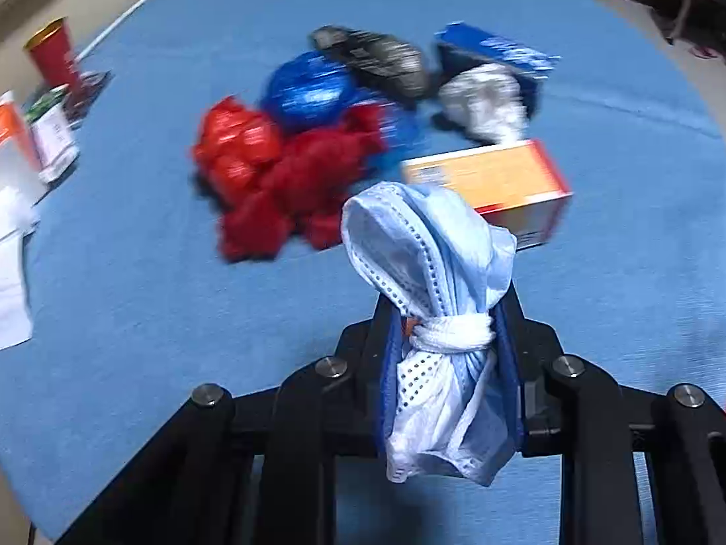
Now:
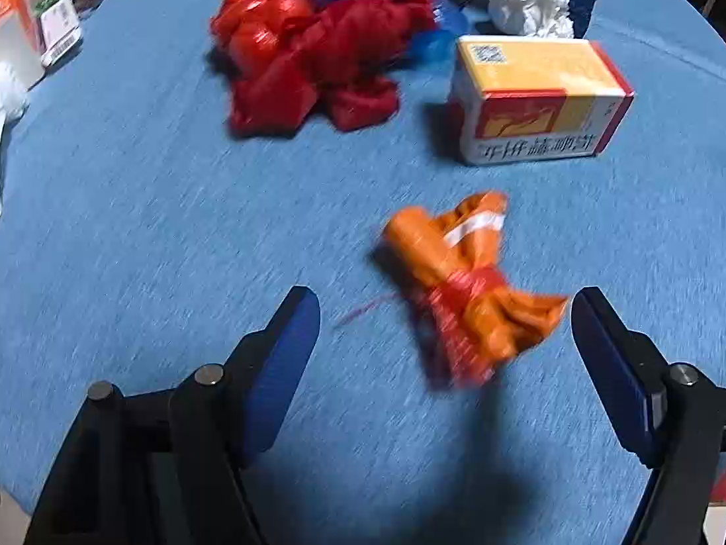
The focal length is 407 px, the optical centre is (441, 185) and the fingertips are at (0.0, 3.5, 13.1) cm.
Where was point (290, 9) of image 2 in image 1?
[259, 144]
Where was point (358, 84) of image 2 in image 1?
[325, 208]
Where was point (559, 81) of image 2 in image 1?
[497, 195]
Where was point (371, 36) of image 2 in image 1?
[330, 169]
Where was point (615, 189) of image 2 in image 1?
[565, 271]
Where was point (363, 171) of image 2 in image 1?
[336, 285]
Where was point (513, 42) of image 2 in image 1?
[456, 157]
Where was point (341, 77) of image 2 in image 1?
[309, 206]
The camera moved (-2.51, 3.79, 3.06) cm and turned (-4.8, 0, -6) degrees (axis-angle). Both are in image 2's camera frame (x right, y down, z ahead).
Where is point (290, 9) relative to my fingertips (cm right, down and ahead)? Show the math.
Match in image 1: (259, 144)
Lens distortion: too large to triangulate
Depth by eye ≈ 19.5 cm
Right of the camera ≈ -8.2 cm
Down from the camera ≈ -9.6 cm
From the fingertips = (right, down, depth) - fingertips = (-8.2, -9.6, 19.5) - (0.0, 3.5, 13.1) = (-8.2, -13.1, 6.4) cm
Would closing now pinch that exact spot? no
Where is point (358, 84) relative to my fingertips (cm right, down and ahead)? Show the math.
Match in image 1: (325, 208)
Lens distortion: small
Corrected for the turn = (325, 208) rotated by (4.8, 0, 6) degrees = (325, 162)
Disparity in y = 162 - 84 = 78 px
Pixels from centre = 162 - 185 = -23 px
Depth = (focal length * move down - pixels from centre * move ahead) / disparity = (407 * 3.79 - (-23) * 3.06) / 78 = (1542.53 - (-70.38)) / 78 = 1612.91 / 78 = 20.7 cm
Right of the camera ≈ -4.4 cm
Down from the camera ≈ -5.3 cm
From the fingertips = (right, down, depth) - fingertips = (-4.4, -5.3, 20.7) - (0.0, 3.5, 13.1) = (-4.4, -8.8, 7.6) cm
Would closing now pinch that exact spot? no
